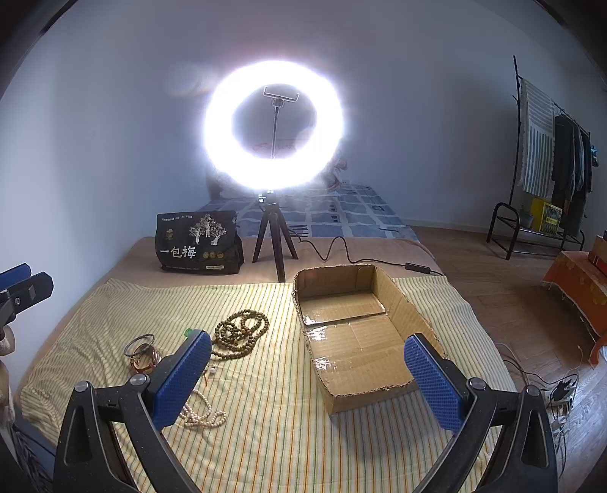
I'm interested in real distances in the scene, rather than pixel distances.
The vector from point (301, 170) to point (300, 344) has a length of 0.339 metres.
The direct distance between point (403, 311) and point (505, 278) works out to 1.324 metres.
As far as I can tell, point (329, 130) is 0.416 metres from the camera.
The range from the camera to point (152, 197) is 0.761 metres.
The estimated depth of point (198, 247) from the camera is 0.532 metres.
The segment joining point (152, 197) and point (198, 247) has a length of 0.473 metres.
